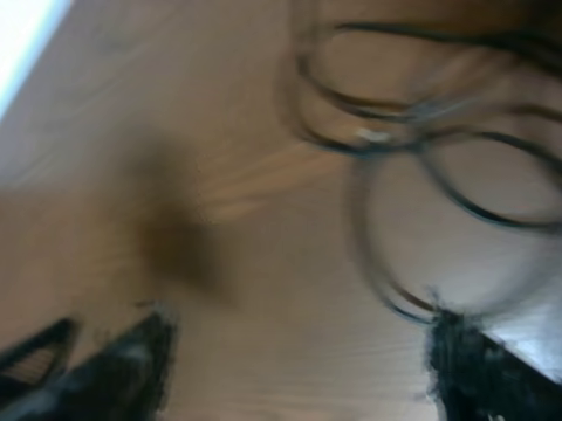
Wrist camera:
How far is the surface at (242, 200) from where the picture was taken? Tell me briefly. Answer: Seen from the camera, the surface at (242, 200) lies at a depth of 14.0 inches.
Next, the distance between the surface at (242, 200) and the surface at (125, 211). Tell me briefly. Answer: The surface at (125, 211) lies at a distance from the surface at (242, 200) of about 8.6 inches.
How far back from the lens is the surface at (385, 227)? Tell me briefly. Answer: Seen from the camera, the surface at (385, 227) lies at a depth of 10.4 inches.
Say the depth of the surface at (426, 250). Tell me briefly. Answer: Measured from the camera, the surface at (426, 250) is 9.7 inches away.
